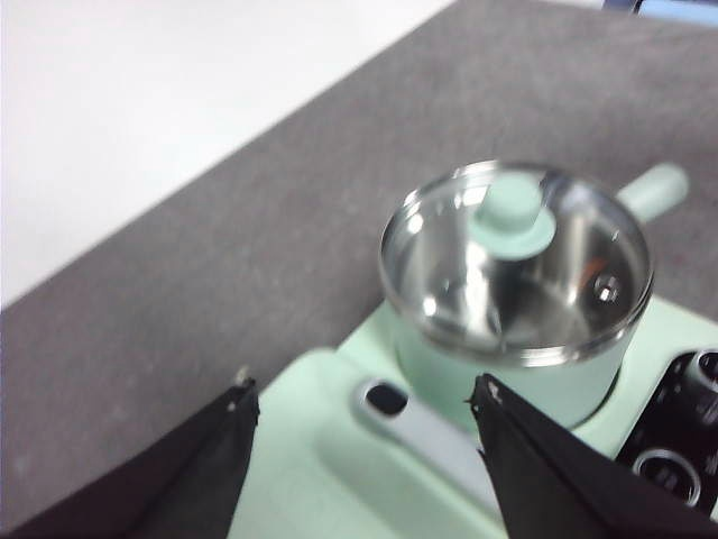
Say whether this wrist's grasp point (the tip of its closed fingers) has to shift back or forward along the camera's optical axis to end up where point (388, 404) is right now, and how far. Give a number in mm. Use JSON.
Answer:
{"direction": "forward", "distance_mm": 148}

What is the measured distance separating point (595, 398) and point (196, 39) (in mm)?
568

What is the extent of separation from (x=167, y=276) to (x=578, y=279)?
1.366 ft

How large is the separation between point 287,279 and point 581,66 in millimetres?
525

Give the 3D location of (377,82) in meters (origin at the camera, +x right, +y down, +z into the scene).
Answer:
(0.015, -0.288, 0.783)

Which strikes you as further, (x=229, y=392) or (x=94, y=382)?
(x=94, y=382)

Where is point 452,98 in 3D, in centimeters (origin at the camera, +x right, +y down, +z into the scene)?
(12.0, -24.3, 72.2)

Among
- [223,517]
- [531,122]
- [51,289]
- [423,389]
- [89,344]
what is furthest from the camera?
[531,122]

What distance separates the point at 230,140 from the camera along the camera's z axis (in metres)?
0.698

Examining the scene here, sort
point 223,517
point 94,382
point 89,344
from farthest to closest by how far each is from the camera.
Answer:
point 89,344 > point 94,382 > point 223,517

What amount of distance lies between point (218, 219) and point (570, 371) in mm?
460

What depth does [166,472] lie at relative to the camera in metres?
0.081

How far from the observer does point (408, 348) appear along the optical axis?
1.041 feet

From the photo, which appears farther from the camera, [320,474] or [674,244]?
[674,244]

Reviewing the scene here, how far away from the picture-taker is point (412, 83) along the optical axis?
30.11 inches

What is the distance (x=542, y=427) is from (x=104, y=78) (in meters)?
0.595

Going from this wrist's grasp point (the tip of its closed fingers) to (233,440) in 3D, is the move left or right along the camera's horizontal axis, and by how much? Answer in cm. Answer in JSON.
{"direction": "left", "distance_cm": 2.8}

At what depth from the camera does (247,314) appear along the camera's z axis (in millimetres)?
501

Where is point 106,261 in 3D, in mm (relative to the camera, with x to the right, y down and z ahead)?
(-299, -10, 586)

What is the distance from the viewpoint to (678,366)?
336mm

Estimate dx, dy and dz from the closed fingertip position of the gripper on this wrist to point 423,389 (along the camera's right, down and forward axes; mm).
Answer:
(36, 48, 211)

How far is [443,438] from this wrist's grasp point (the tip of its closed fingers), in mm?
149

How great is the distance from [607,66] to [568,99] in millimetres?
98

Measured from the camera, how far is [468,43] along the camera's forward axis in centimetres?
82.4

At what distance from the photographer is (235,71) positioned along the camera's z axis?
25.91 inches

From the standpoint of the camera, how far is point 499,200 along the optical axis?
0.284 m

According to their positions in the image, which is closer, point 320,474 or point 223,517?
point 223,517
